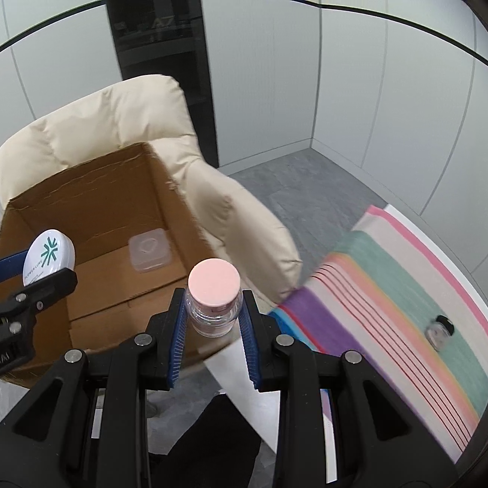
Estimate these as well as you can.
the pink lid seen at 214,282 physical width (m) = 0.020
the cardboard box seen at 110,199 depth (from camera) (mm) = 394
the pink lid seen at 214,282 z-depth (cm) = 8.7
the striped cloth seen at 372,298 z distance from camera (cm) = 30.7
